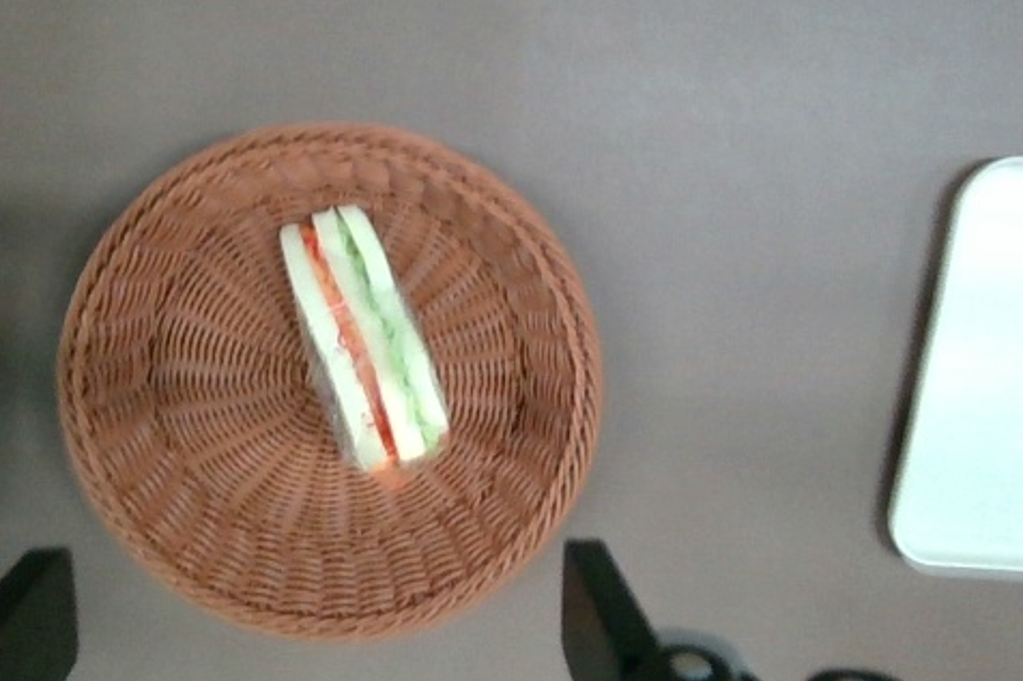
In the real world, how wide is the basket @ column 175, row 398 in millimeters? Approximately 290 millimetres.
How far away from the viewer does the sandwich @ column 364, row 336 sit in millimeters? Somewhere near 408 millimetres.
